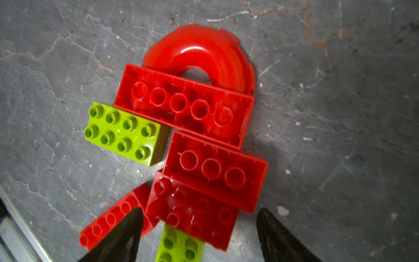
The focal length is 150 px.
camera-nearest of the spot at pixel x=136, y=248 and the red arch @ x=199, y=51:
the spot at pixel x=136, y=248
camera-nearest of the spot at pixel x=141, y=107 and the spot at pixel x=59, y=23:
the spot at pixel x=141, y=107
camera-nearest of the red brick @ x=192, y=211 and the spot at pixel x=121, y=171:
the red brick @ x=192, y=211
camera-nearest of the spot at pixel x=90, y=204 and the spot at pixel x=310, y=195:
the spot at pixel x=310, y=195
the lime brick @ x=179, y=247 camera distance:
0.103 m
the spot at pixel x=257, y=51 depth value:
0.111 m
